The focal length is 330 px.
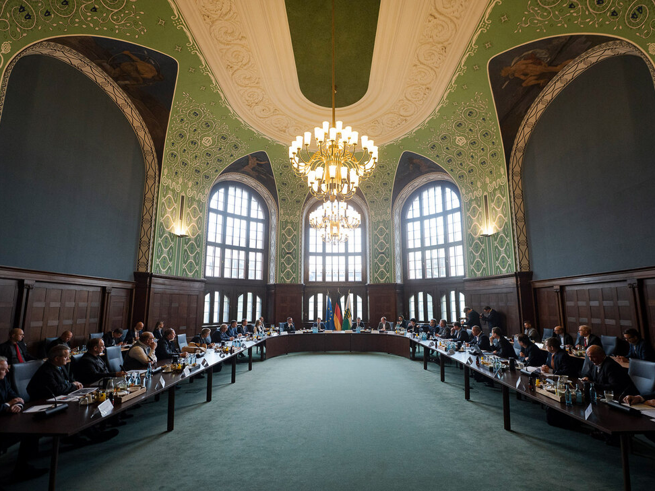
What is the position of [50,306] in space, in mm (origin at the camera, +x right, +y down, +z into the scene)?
(-5899, 1291, 7278)

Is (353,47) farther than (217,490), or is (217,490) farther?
(353,47)

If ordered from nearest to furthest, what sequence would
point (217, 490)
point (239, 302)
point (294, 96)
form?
point (217, 490)
point (294, 96)
point (239, 302)

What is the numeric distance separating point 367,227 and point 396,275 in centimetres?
258

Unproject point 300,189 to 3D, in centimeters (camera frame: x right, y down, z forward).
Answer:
(-121, -250, 1501)

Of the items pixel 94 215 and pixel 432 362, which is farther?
pixel 432 362

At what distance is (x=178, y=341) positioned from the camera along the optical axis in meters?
8.57

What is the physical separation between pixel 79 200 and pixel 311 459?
7.87 m

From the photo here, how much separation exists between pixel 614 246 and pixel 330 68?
7.95m

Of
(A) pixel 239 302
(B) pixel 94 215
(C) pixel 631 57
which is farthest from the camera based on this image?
(A) pixel 239 302

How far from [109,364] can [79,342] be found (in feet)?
10.2

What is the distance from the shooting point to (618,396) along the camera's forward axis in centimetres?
378

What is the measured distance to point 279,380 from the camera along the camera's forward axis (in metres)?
7.90

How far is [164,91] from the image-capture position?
9060 millimetres

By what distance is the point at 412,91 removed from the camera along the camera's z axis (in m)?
9.76

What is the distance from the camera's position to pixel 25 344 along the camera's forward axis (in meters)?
6.43

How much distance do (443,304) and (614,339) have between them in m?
7.22

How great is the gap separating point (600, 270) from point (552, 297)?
5.93ft

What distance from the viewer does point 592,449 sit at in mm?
3904

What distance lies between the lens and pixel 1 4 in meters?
5.45

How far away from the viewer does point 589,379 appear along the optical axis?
13.5 feet

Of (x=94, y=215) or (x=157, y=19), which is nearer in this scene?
(x=157, y=19)

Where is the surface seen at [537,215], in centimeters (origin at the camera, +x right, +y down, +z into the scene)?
(607, -88, 952)
